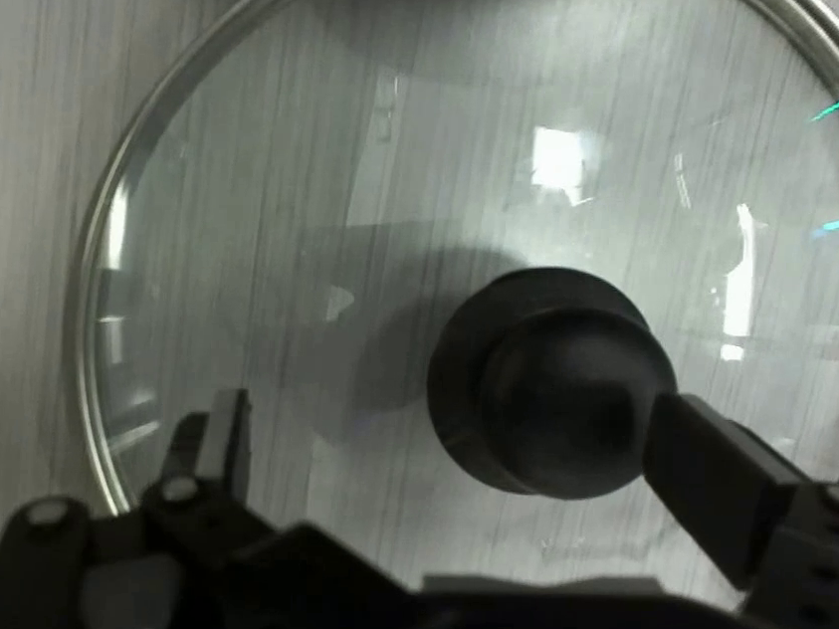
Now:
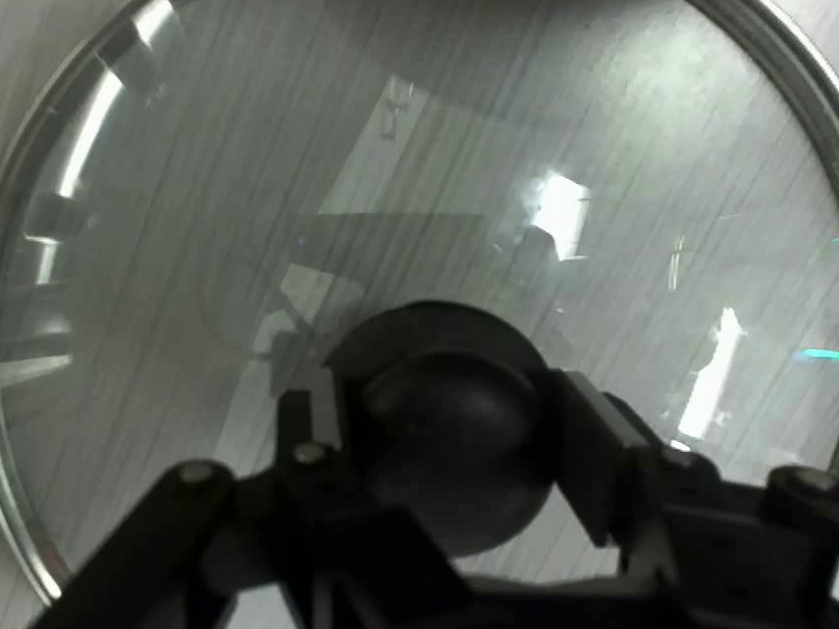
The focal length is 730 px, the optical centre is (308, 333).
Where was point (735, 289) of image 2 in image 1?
[744, 188]
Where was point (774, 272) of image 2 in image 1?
[775, 162]
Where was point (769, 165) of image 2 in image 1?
[743, 69]
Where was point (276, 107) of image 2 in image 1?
[287, 140]
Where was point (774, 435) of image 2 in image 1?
[818, 312]
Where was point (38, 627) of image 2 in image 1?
on the gripper
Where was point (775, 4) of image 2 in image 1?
out of view
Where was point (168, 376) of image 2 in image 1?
[253, 412]
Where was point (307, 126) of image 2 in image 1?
[320, 150]
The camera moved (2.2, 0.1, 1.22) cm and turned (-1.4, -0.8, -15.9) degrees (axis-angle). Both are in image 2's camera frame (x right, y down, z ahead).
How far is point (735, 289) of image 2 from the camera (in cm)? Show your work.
In image 1: (744, 188)
Lens distortion: small
Corrected for the turn = (744, 188) rotated by (1.4, 0.8, 15.9) degrees = (785, 296)
Shift in x = 785 − 735 = 50 px
Pixels from centre = 785 − 308 = 477 px
Depth = (focal length × move right − pixels from centre × move ahead) ÷ shift = (730 × 2.2 − 477 × 1.22) ÷ 50 = (1606 − 581.94) ÷ 50 = 1024.06 ÷ 50 = 20.5 cm
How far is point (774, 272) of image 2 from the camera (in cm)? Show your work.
In image 1: (775, 162)
Lens distortion: small
Corrected for the turn = (775, 162) rotated by (1.4, 0.8, 15.9) degrees = (823, 280)
Shift in x = 823 − 774 = 49 px
Pixels from centre = 823 − 308 = 515 px
Depth = (focal length × move right − pixels from centre × move ahead) ÷ shift = (730 × 2.2 − 515 × 1.22) ÷ 49 = (1606 − 628.3) ÷ 49 = 977.7 ÷ 49 = 20.0 cm
